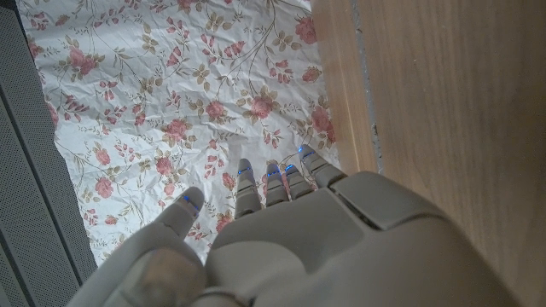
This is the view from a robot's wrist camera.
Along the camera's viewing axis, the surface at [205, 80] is 0.510 m out.
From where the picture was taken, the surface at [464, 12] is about 0.098 m away.
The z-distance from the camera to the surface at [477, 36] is 0.094 m.
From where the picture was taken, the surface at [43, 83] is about 0.579 m away.
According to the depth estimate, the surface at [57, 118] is 0.563 m from the camera.
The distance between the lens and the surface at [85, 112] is 0.552 m.
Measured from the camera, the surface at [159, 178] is 0.543 m away.
